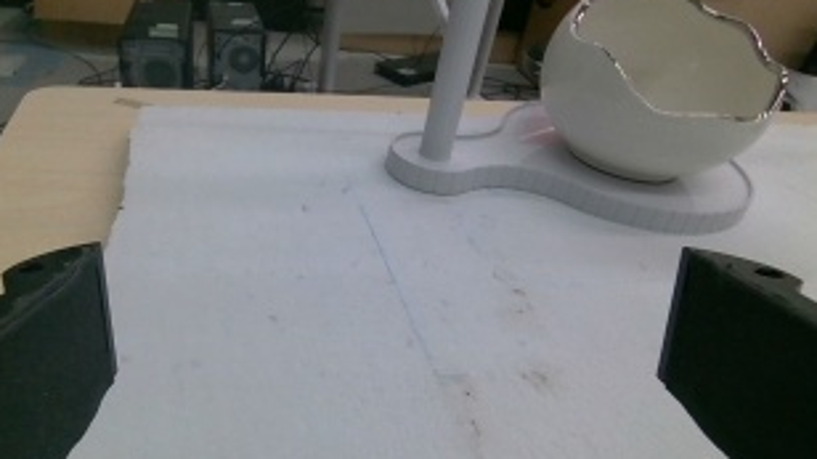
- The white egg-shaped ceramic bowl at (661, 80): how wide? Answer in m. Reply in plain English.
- About 0.127 m, judging by the image.
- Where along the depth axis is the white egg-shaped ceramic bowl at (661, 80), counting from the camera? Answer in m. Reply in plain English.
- I'd say 0.401 m.
